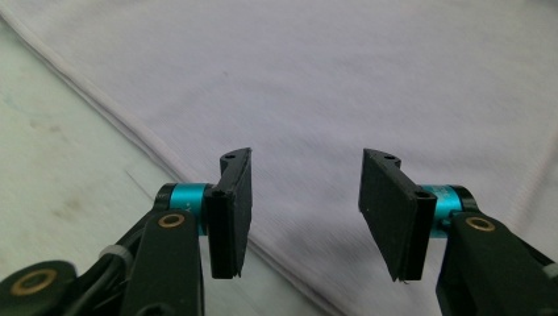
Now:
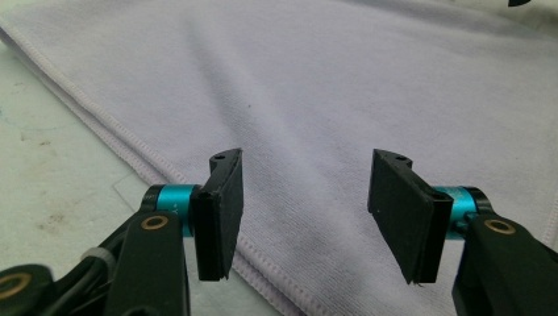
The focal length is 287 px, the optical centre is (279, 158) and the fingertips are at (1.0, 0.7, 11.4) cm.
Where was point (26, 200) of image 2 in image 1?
[41, 188]
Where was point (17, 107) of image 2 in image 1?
[25, 92]
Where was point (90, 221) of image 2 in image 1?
[105, 207]
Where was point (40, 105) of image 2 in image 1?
[46, 90]
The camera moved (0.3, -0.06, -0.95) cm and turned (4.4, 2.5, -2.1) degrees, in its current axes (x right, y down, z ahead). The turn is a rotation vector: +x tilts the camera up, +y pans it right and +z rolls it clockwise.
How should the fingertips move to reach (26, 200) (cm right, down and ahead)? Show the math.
In image 1: (41, 188)
Lens distortion: small
Corrected for the turn = (41, 188) rotated by (-4.4, -2.5, 2.1) degrees = (15, 203)
Shift in x = 15 - 26 = -11 px
Pixels from centre = 15 - 279 = -264 px
Depth = (focal length * move right - pixels from centre * move ahead) / shift = (287 * 0.3 - (-264) * (-0.95)) / (-11) = (86.1 - 250.8) / (-11) = -164.7 / (-11) = 15.0 cm
Right of the camera ≈ -13.4 cm
Down from the camera ≈ 2.3 cm
From the fingertips = (right, down, depth) - fingertips = (-13.4, 2.3, 15.0) - (1.0, 0.7, 11.4) = (-14.4, 1.6, 3.6) cm
Would the fingertips close on that exact spot? no
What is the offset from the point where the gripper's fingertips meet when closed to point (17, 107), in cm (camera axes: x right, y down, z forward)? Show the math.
In image 1: (25, 92)
Lens distortion: small
Corrected for the turn = (25, 92) rotated by (-4.4, -2.5, 2.1) degrees = (8, 103)
Shift in x = 8 - 17 = -9 px, too small to triangulate
Depth ≈ 18.0 cm
Right of the camera ≈ -16.6 cm
Down from the camera ≈ -3.2 cm
From the fingertips = (right, down, depth) - fingertips = (-16.6, -3.2, 18.0) - (1.0, 0.7, 11.4) = (-17.6, -3.9, 6.6) cm
Would the fingertips close on that exact spot? no
